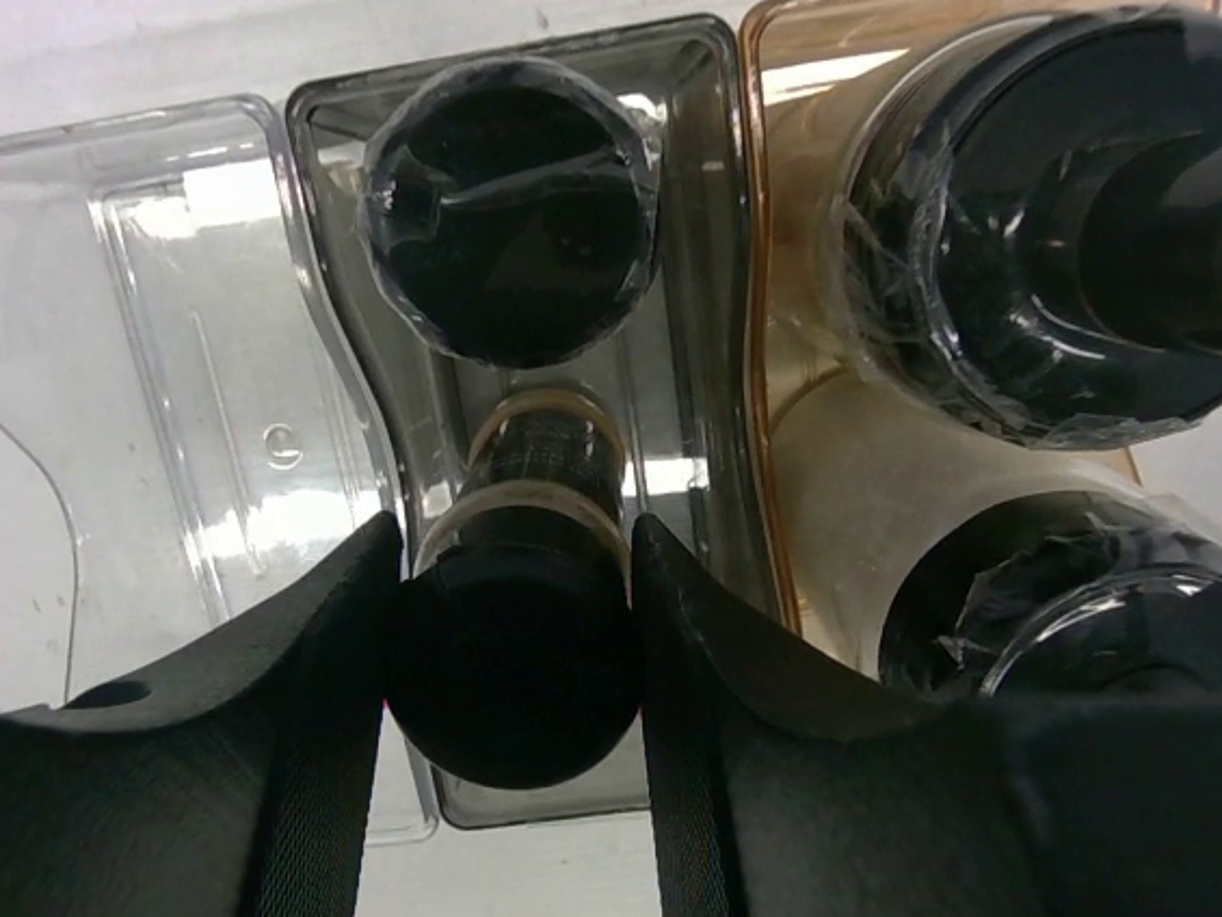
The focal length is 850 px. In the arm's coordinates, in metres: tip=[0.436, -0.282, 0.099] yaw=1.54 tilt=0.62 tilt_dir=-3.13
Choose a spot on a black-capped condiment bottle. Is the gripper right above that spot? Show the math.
Black-capped condiment bottle: pixel (511, 630)
Going straight down, the gripper lands at: (510, 570)
Error right in the picture: about 0.003 m
Error up in the picture: about 0.002 m
Picture right, in the arm's axes = (cos(yaw), sin(yaw)) = (cos(1.54), sin(1.54)) = (0.031, 1.000)
Picture up, in the arm's axes = (-sin(yaw), cos(yaw)) = (-1.000, 0.031)
Move = error right * picture right + error up * picture up = 0.003 * (0.031, 1.000) + 0.002 * (-1.000, 0.031) = (-0.002, 0.003) m
Target = tip + move = (0.436, -0.282) + (-0.002, 0.003) = (0.434, -0.279) m
Distance to move = sqrt((-0.002)^2 + 0.003^2) = 0.004 m
Lined up (within 0.02 m)? 0.004 < 0.02, so yes
